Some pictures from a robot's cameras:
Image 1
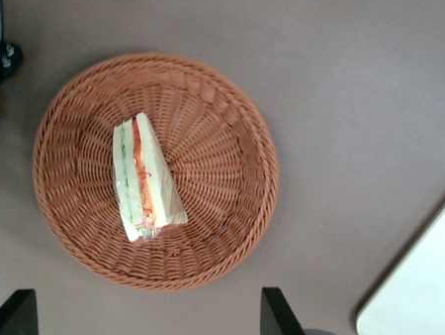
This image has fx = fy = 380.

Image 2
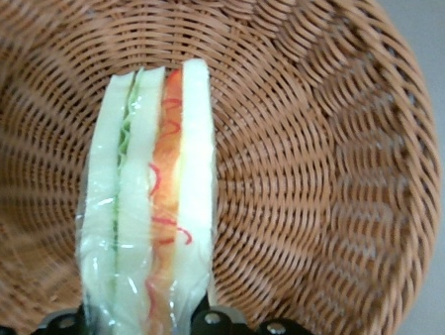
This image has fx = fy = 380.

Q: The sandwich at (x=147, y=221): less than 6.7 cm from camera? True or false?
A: False
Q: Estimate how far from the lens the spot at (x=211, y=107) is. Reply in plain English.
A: The depth of the spot at (x=211, y=107) is 15.3 cm.
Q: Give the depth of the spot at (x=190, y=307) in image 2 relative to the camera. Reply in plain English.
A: The picture puts the spot at (x=190, y=307) in image 2 at a depth of 12.5 cm.
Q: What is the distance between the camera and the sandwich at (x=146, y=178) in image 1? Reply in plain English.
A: From the lens, the sandwich at (x=146, y=178) in image 1 is about 41.2 cm away.
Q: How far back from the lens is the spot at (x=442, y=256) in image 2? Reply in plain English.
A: The picture puts the spot at (x=442, y=256) in image 2 at a depth of 26.2 cm.
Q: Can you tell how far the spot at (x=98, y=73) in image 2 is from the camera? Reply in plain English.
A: Along the camera's viewing axis, the spot at (x=98, y=73) in image 2 is 22.5 cm out.
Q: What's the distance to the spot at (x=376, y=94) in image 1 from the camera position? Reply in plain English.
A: The distance from the camera to the spot at (x=376, y=94) in image 1 is 47.6 cm.
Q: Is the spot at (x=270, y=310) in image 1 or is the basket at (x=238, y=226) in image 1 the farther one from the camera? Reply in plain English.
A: Checking the spot at (x=270, y=310) in image 1 against the basket at (x=238, y=226) in image 1, the farther from the camera turns out to be the basket at (x=238, y=226) in image 1.
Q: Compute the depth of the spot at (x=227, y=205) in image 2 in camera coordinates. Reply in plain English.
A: Along the camera's viewing axis, the spot at (x=227, y=205) in image 2 is 24.4 cm out.
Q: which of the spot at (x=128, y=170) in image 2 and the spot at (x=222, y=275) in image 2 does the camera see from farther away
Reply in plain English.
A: Between the spot at (x=128, y=170) in image 2 and the spot at (x=222, y=275) in image 2, the more distant from the lens is the spot at (x=222, y=275) in image 2.
